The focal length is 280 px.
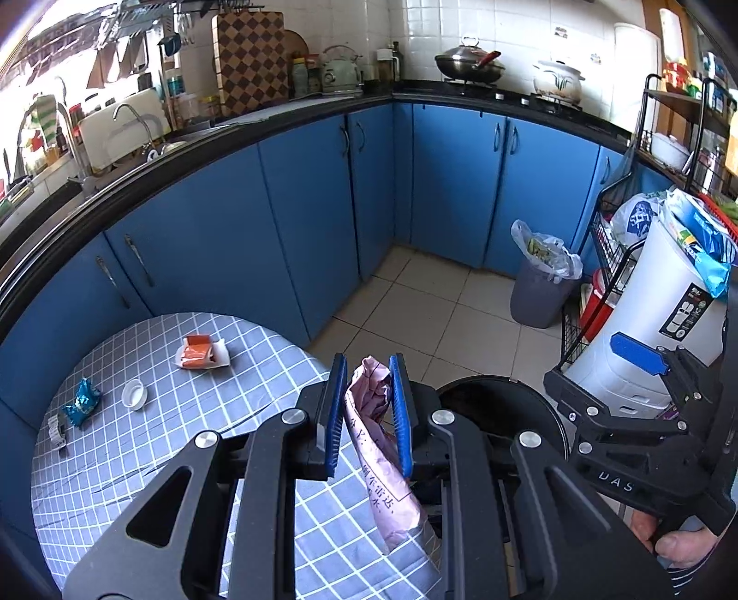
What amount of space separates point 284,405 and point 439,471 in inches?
8.65

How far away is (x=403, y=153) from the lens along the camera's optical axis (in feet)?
3.509

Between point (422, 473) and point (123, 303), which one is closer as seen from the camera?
point (422, 473)

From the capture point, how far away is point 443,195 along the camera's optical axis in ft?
3.660

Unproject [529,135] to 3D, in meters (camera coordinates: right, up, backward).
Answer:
(0.573, 0.575, -0.775)

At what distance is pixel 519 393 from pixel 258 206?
24.28 inches

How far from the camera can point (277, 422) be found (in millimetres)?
74

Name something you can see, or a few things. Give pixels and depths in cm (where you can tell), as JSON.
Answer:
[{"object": "plastic liner", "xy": [567, 266], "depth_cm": 82.0}, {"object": "crumpled pink paper wrapper", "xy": [376, 439]}, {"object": "round table", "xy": [138, 485]}]

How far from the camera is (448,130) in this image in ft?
2.994

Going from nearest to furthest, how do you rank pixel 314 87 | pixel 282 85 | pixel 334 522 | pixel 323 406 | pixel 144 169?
pixel 323 406, pixel 334 522, pixel 144 169, pixel 282 85, pixel 314 87

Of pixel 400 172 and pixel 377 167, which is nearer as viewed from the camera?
pixel 377 167

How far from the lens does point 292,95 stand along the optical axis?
3.472 ft

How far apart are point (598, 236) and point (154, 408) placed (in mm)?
1164

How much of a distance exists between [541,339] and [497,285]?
339 millimetres

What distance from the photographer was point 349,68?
3.147ft

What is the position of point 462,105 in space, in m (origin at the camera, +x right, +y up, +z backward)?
(0.341, 0.696, -0.825)

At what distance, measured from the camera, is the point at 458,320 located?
1085 mm

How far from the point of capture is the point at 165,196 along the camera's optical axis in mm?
376
